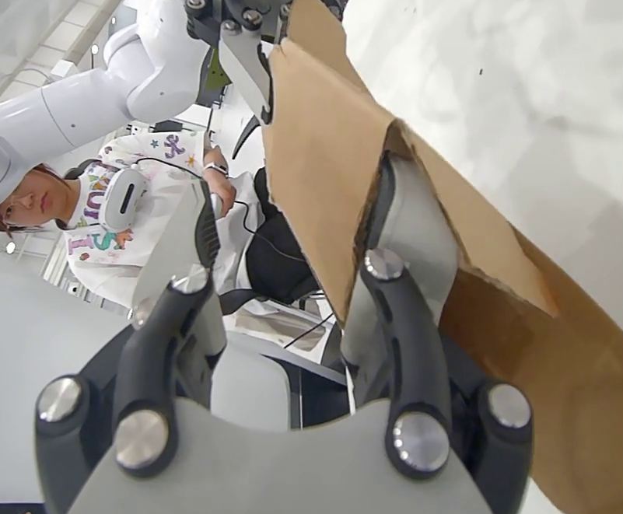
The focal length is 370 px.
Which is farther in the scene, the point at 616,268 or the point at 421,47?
the point at 421,47

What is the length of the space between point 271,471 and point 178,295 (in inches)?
1.47

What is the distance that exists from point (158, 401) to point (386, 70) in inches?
16.01

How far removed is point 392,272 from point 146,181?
0.90m

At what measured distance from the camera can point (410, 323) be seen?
78 mm

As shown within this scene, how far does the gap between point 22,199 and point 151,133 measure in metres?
0.32

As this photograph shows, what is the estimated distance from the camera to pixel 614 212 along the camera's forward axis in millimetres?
172

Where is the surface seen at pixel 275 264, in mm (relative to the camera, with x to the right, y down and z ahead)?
(-84, 13, 867)

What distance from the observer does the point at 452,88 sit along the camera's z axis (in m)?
0.28

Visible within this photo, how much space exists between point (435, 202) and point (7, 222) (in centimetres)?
93.3

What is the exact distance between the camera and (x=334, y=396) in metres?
0.65

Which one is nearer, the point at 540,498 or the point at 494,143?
the point at 540,498

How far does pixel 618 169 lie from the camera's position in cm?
16.9

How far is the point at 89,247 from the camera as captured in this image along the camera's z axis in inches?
33.30

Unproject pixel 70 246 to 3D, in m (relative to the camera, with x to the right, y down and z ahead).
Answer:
(-0.556, -0.021, 0.839)

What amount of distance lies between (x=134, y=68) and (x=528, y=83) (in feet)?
1.46

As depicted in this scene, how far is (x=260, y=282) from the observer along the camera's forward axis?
2.980 feet

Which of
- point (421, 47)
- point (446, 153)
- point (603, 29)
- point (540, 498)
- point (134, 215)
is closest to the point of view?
point (603, 29)

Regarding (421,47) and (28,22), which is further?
(28,22)

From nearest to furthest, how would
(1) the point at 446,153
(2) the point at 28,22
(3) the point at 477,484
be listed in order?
1. (3) the point at 477,484
2. (1) the point at 446,153
3. (2) the point at 28,22

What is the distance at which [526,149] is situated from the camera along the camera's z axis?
219mm

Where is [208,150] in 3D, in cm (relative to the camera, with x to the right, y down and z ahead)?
(-27.1, -27.7, 93.0)

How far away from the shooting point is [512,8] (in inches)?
8.89
